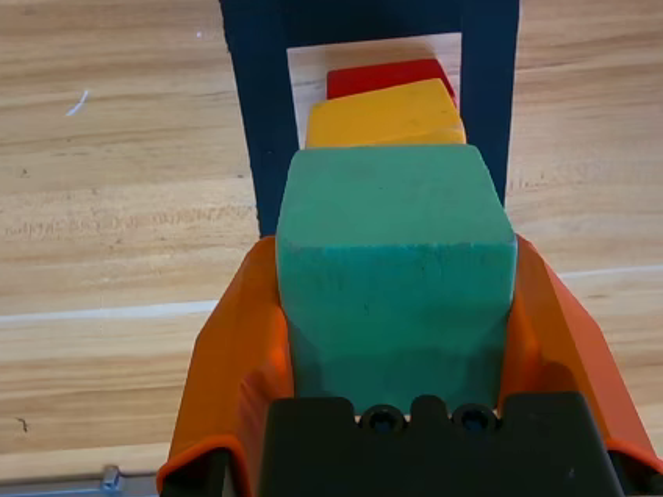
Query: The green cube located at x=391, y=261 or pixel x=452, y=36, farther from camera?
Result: pixel x=452, y=36
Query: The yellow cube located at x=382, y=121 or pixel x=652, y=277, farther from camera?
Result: pixel x=652, y=277
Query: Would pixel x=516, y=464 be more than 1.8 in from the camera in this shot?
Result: yes
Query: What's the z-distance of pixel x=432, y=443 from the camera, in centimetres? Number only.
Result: 7
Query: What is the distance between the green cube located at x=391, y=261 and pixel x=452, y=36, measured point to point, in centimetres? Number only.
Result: 14
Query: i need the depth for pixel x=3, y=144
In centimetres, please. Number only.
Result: 24
